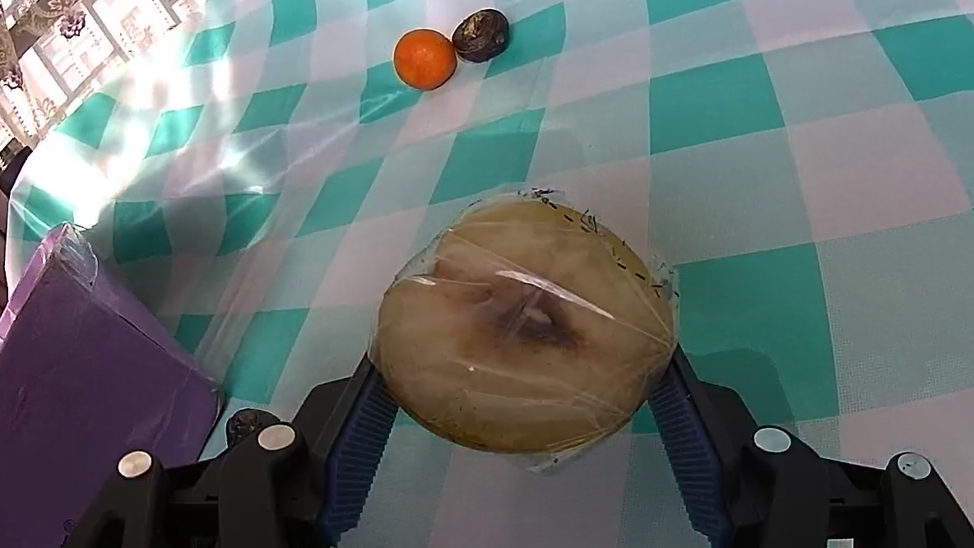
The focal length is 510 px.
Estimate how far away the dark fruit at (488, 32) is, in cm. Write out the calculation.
Actual size: about 4.1 cm
Endpoints: (456, 49), (510, 22)
Size in pixels = sqrt((510 - 456)^2 + (49 - 22)^2) = 60 px
Distance from the camera = focal length * actual size / size in pixels = 510 * 4.1 / 60 = 34.9 cm
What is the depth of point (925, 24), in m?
0.168
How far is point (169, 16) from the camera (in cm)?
106.0
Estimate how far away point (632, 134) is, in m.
0.214
